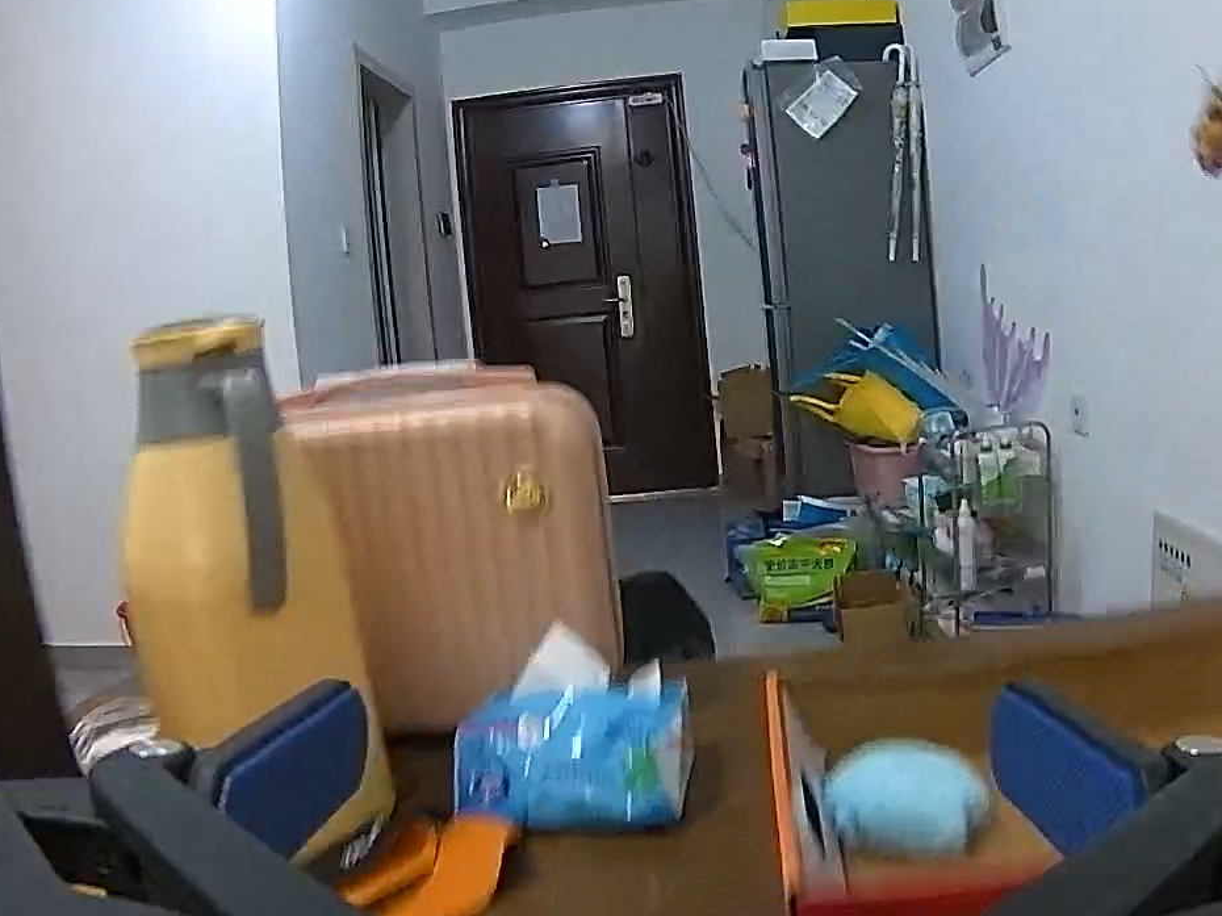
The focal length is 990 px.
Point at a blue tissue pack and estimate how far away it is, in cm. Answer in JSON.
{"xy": [588, 753], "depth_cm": 53.5}
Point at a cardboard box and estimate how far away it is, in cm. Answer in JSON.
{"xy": [871, 599], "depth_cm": 235.4}
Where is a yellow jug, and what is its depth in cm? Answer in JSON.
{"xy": [237, 576], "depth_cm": 47.5}
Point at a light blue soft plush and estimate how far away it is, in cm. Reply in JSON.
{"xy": [894, 795], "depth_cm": 47.8}
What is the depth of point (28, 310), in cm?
268.8
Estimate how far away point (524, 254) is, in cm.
486.7
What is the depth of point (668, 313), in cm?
490.7
